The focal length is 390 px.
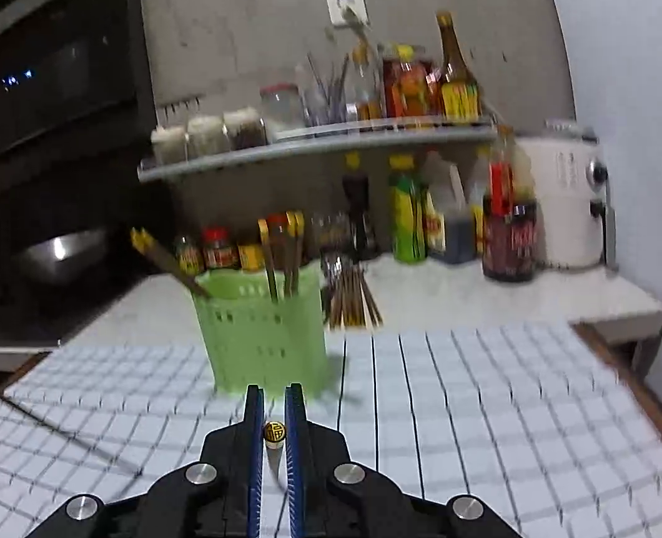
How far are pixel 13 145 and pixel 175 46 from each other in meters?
0.591

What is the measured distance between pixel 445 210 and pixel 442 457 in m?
0.590

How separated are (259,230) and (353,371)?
1.736ft

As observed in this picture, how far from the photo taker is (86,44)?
0.725 m

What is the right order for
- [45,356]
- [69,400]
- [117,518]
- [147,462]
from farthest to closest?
[45,356] → [69,400] → [147,462] → [117,518]

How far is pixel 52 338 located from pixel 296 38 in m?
0.863

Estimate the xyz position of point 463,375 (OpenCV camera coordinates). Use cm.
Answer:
(16.3, 12.4, 43.1)

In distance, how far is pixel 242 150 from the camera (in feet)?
2.639

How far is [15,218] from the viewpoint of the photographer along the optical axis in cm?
92.2

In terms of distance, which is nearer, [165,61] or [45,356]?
[45,356]

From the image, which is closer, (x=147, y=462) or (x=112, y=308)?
(x=147, y=462)

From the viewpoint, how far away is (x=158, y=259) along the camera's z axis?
36.6 centimetres

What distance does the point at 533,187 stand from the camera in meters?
0.647

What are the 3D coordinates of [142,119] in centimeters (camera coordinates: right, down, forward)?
(-45.0, -38.5, 82.1)

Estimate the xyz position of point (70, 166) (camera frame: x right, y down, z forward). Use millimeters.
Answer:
(-710, -307, 867)

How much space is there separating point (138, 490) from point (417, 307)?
50.4 centimetres

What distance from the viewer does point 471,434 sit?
339 mm

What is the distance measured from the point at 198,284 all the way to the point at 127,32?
0.768 meters

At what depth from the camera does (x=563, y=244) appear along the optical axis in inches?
27.66

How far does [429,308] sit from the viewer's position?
0.632m

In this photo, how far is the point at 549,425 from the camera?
1.077 feet

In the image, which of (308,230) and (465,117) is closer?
(465,117)

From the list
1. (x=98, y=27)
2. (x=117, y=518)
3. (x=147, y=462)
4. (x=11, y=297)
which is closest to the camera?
(x=117, y=518)
